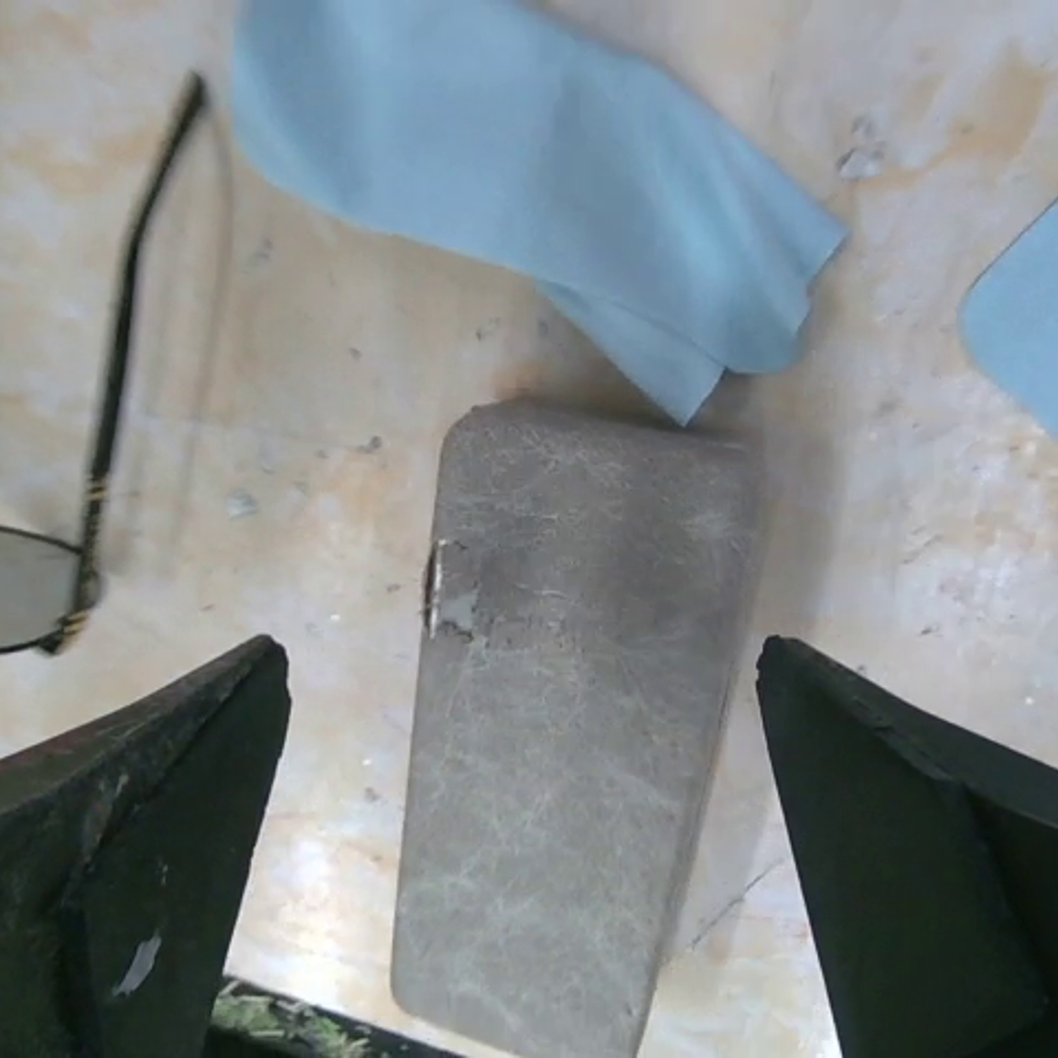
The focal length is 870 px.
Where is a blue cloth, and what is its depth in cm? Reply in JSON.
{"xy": [479, 131], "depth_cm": 17.9}
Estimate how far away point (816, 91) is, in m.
0.17
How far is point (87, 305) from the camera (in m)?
0.23
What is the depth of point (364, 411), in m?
0.21
